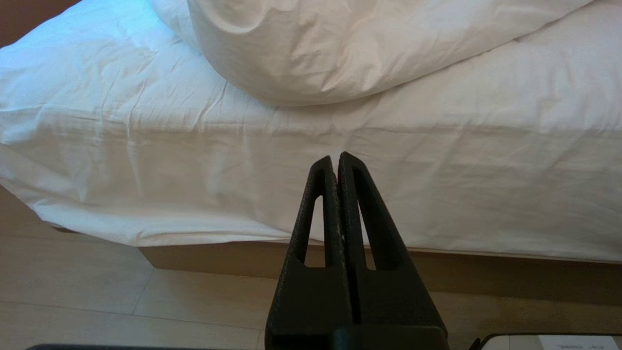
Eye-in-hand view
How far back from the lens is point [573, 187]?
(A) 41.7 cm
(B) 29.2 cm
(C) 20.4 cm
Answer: (A)
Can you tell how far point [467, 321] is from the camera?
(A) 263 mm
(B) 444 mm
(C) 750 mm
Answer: (C)
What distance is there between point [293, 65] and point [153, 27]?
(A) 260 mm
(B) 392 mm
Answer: (B)
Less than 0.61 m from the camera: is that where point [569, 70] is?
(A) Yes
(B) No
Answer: (A)
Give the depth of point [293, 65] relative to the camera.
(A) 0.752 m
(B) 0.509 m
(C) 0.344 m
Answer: (C)
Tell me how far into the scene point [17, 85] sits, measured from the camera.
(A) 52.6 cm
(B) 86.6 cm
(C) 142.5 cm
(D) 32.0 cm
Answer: (A)
